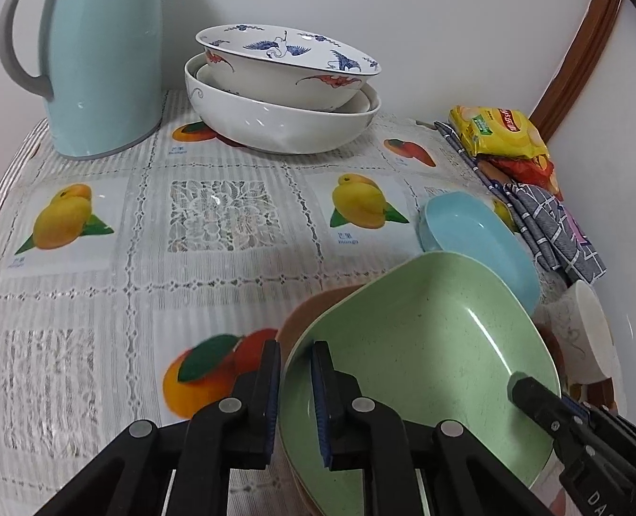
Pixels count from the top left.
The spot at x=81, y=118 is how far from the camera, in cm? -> Its depth is about 16.6 cm.
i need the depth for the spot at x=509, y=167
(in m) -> 0.432 m.
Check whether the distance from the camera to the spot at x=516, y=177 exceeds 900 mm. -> no
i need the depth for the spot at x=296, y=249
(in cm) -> Looks like 20.1 cm.
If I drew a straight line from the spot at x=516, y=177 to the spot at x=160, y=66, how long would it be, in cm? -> Somewhere around 57.6 cm.
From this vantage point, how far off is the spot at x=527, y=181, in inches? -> 17.1 in, roughly.
